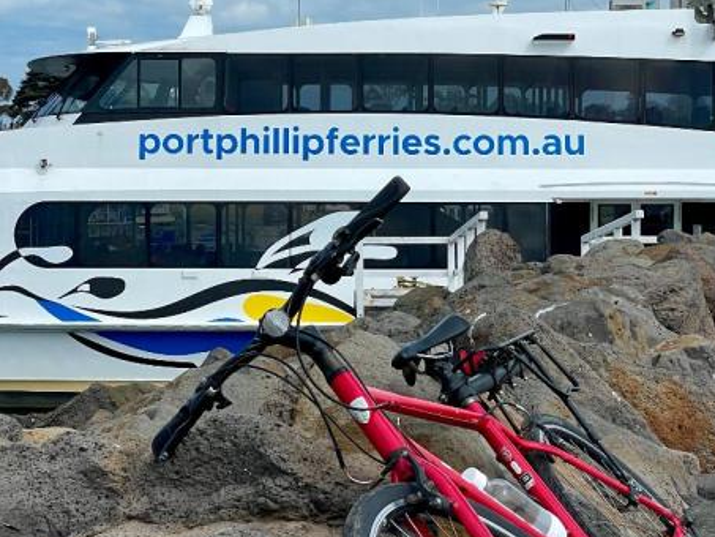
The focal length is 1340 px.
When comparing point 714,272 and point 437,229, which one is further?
point 437,229

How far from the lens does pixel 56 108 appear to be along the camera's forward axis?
14.8 meters

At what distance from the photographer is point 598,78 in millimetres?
15004

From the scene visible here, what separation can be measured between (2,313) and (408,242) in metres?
4.27

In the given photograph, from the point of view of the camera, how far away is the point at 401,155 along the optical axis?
1458 cm

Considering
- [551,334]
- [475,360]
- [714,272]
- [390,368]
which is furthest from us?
[714,272]

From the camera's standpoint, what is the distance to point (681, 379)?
709 centimetres

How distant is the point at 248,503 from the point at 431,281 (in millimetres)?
10750

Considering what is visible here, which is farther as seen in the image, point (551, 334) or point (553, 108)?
point (553, 108)

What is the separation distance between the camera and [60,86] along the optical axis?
15.2 m

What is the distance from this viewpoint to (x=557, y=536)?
3293mm

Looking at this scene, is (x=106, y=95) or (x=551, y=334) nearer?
(x=551, y=334)

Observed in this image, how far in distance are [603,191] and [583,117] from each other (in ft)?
2.90

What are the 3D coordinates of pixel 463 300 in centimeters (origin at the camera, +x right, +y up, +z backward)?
(72, -22, -923)

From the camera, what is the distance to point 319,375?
15.7 feet

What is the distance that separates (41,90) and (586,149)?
22.0 feet

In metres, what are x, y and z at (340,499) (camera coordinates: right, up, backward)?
(-0.05, -0.67, -3.87)

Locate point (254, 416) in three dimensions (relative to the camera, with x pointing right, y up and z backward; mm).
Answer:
(-318, -457, -4133)

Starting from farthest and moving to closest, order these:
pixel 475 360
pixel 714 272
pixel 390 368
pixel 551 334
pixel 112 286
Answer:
1. pixel 112 286
2. pixel 714 272
3. pixel 551 334
4. pixel 390 368
5. pixel 475 360

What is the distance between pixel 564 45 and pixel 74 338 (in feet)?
20.5

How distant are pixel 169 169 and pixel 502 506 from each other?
448 inches

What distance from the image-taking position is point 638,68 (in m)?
15.1

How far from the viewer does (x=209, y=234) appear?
1413 cm
